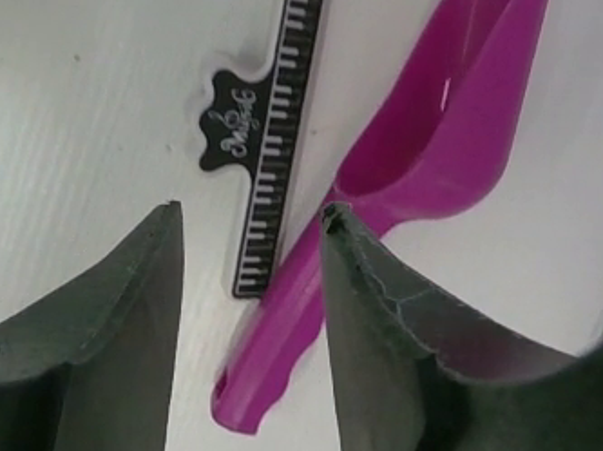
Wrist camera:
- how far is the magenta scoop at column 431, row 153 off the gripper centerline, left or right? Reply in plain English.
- Measured left/right from the fingertips, the magenta scoop at column 431, row 153 sits 58 millimeters right.
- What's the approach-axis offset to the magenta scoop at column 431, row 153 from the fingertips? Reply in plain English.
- The forward distance from the fingertips along the approach axis to the magenta scoop at column 431, row 153 is 59 millimeters.
